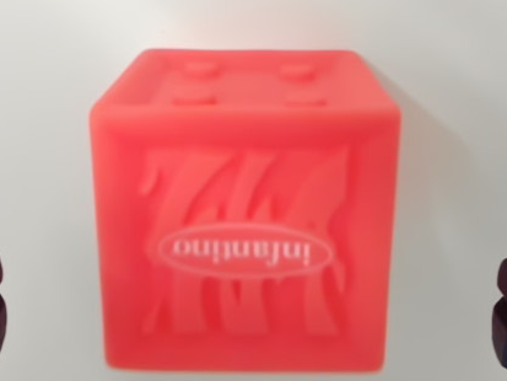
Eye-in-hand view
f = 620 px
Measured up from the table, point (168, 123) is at 0.052 meters.
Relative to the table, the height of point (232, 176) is 0.051 meters.
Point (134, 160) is 0.053 meters above the table.
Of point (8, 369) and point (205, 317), point (205, 317) is higher.
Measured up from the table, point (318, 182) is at 0.052 meters.
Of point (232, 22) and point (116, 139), point (232, 22) is lower.
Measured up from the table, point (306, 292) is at 0.053 meters.
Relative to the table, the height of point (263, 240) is 0.053 meters.
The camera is 0.155 meters above the table.
